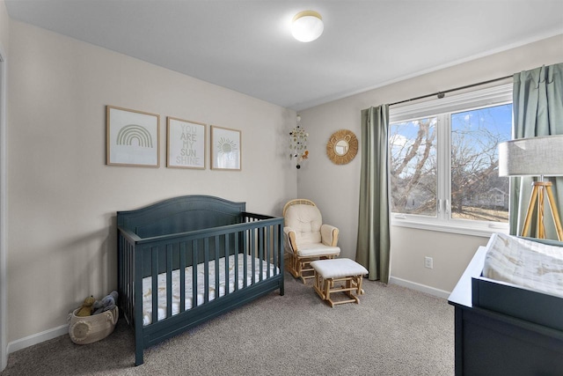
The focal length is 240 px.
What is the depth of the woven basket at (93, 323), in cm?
181.7
